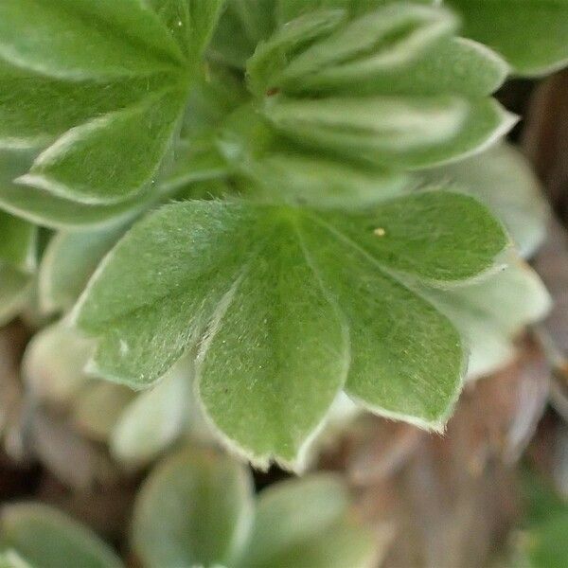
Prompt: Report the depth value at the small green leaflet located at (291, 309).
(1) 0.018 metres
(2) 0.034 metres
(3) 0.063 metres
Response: (3)

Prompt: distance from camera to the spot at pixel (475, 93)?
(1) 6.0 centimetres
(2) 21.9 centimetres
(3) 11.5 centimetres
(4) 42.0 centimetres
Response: (1)

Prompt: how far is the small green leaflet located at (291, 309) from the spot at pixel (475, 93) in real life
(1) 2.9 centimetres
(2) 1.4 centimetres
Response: (2)

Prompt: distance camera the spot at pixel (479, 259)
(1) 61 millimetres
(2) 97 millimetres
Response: (1)

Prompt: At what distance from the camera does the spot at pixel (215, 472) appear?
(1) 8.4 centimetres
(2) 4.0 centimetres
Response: (1)

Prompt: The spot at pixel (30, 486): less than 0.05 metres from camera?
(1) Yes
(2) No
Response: (2)

